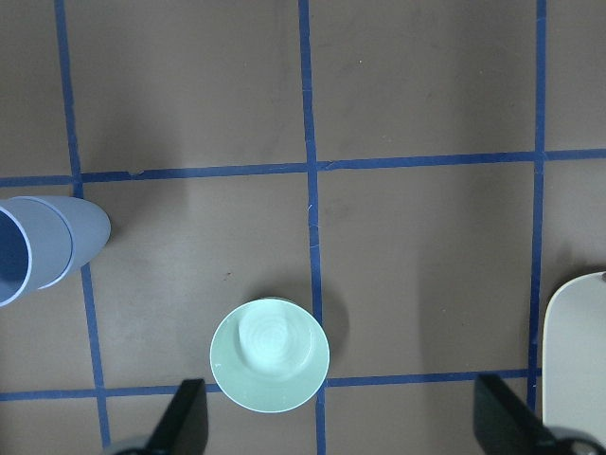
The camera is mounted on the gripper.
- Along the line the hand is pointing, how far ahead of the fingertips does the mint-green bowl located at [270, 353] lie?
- about 31.2 cm
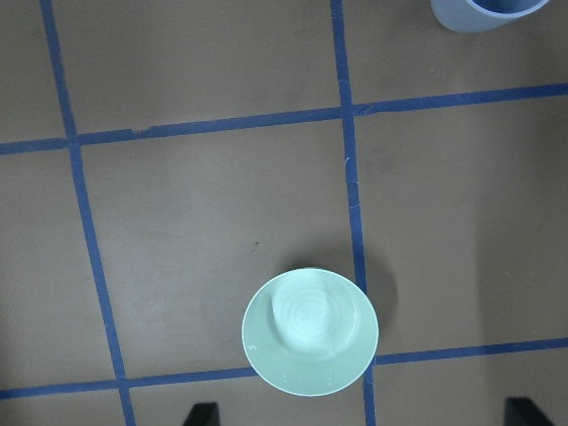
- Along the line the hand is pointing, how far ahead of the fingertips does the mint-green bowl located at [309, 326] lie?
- about 28.8 cm
